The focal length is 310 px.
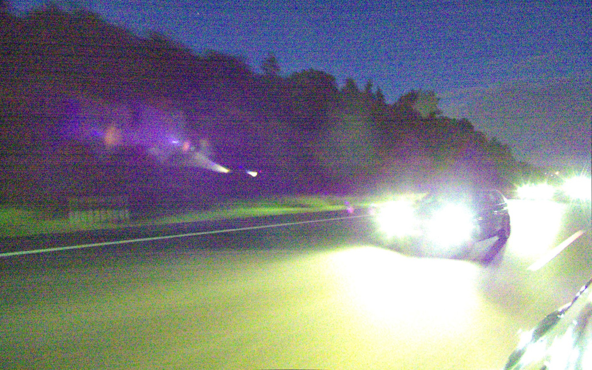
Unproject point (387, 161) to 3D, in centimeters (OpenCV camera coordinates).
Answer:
(1032, -211, 3314)

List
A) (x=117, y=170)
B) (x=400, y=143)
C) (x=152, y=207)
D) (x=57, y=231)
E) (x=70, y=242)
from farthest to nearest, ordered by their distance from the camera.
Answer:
(x=400, y=143), (x=117, y=170), (x=152, y=207), (x=57, y=231), (x=70, y=242)

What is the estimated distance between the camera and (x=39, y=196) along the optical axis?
1225 centimetres

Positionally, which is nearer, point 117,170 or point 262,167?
point 117,170

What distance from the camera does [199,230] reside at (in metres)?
9.70

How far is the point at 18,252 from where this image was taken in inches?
258

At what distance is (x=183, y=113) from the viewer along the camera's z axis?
20.6m

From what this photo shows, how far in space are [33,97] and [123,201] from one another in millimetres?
7816

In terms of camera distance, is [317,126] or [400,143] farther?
[400,143]

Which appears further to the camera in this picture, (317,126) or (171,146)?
(317,126)

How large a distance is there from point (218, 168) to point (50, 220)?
981 cm

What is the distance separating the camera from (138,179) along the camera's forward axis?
50.7 feet

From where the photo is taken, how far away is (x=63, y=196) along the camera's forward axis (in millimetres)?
12737

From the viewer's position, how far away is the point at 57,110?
16720 mm

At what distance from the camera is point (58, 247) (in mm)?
7052

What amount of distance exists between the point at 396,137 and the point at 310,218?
3423cm

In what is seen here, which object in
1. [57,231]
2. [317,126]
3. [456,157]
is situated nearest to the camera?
[57,231]

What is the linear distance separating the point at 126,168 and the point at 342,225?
11.3 metres

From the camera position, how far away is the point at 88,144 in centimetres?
1605

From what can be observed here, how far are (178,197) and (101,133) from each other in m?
5.49

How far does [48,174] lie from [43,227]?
536 cm

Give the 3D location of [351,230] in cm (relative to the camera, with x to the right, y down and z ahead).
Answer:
(189, 150, 969)

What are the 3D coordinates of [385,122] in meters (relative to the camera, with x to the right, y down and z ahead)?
(13.30, -8.01, 43.42)
